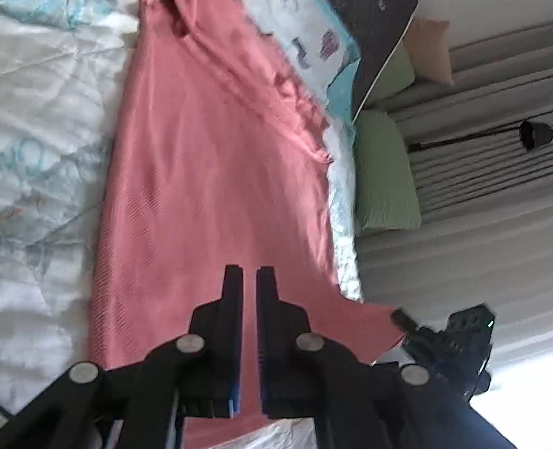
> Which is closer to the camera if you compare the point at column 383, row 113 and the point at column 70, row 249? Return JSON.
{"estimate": "point at column 70, row 249"}
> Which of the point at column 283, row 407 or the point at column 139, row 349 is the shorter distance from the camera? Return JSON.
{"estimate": "point at column 283, row 407"}
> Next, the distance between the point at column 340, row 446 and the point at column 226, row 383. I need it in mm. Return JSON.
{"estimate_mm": 31}
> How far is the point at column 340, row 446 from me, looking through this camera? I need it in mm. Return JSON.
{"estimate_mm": 53}
